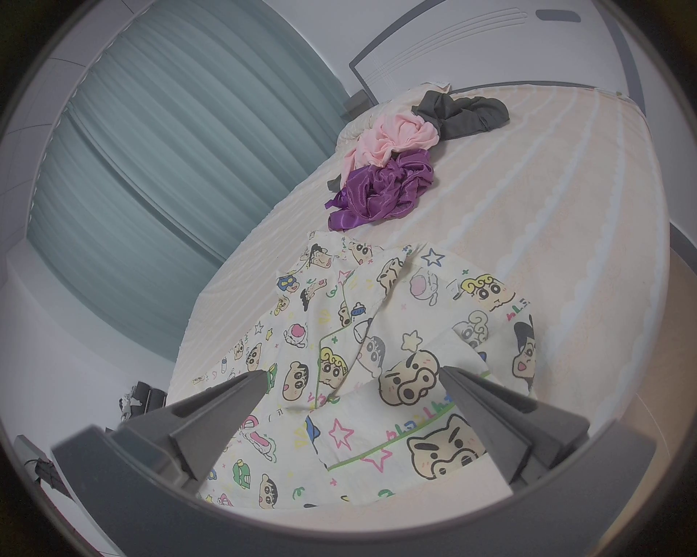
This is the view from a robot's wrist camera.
[INFO] further back: the spot at <203, 273> or the spot at <500, 377>: the spot at <203, 273>
[INFO] more distant: the spot at <271, 334> or the spot at <217, 277>: the spot at <217, 277>
[INFO] excess range of the spot at <311, 128> relative to the spot at <292, 222>: 22.7 inches
[INFO] camera-to-spot at <262, 246> distance: 28.5 inches
[INFO] straight-line distance the spot at <203, 273> to the spot at <311, 128>: 60.5 inches
